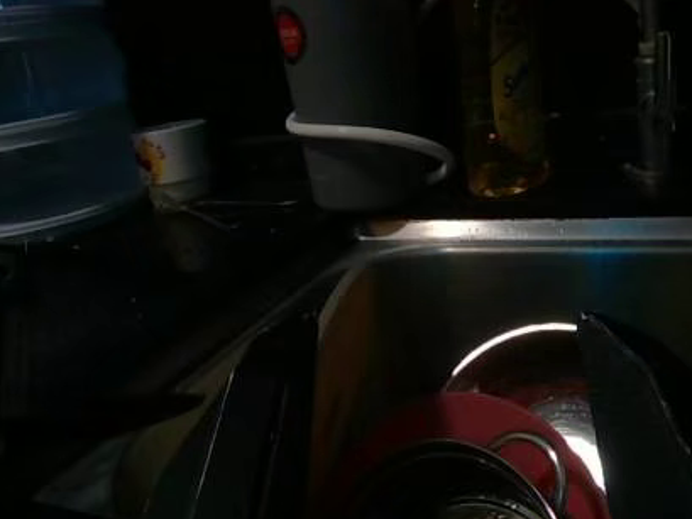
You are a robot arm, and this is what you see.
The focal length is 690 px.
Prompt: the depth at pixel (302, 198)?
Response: 668 millimetres

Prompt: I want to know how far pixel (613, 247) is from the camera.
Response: 488 millimetres

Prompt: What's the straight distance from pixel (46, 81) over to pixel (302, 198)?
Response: 271 millimetres

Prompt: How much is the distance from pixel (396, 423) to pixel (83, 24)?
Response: 521 millimetres

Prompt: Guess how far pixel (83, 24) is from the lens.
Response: 693 millimetres

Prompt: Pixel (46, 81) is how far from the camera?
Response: 676 millimetres

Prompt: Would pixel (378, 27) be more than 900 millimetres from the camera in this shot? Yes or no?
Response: No

